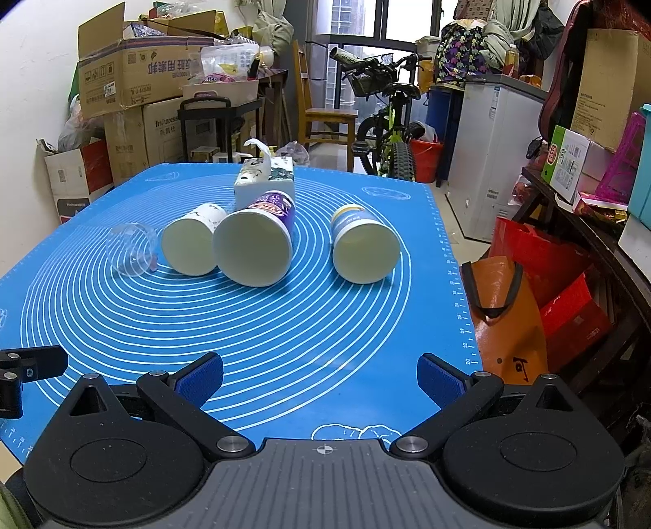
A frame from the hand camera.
| deeper object, the blue-and-yellow cup at (362, 246) vs the white freezer at (496, 155) | white freezer |
| distance from the white freezer at (496, 155) to the white paper cup at (193, 240) (m) | 1.290 |
| the larger purple-printed cup at (256, 240) z distance from camera (m) | 0.275 |
| range to the tissue box at (267, 183) (m) | 0.411 |
